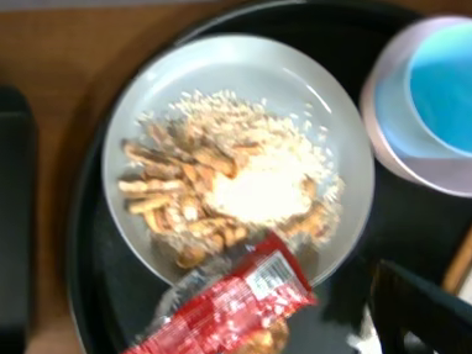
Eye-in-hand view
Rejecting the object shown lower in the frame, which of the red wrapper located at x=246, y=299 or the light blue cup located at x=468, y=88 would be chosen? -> the light blue cup
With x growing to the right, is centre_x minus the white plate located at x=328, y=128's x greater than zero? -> no
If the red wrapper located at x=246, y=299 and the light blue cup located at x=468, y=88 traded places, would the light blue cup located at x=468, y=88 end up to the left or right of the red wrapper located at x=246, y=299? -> left
